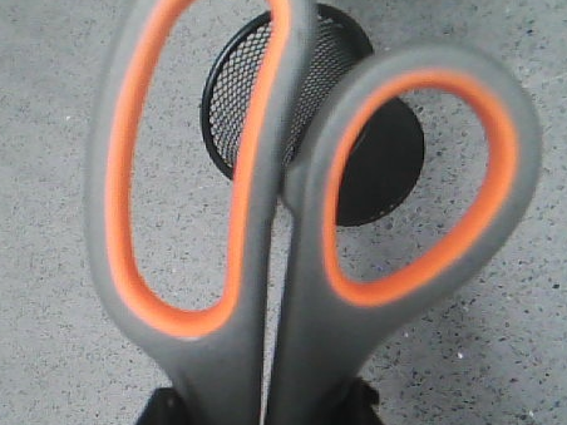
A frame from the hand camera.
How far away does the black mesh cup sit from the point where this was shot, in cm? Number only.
31.9
